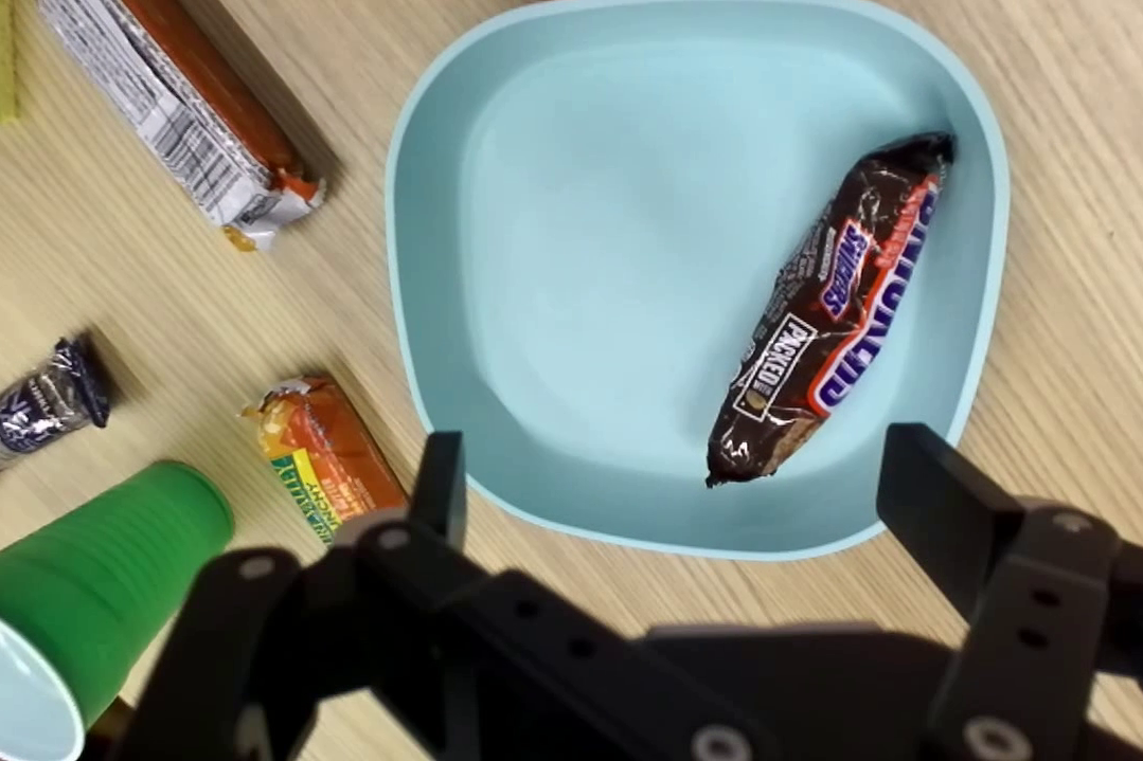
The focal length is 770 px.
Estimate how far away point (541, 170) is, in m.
0.27
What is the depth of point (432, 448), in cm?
14.7
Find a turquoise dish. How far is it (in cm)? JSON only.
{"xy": [607, 231], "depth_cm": 26.9}
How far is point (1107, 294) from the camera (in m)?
0.23
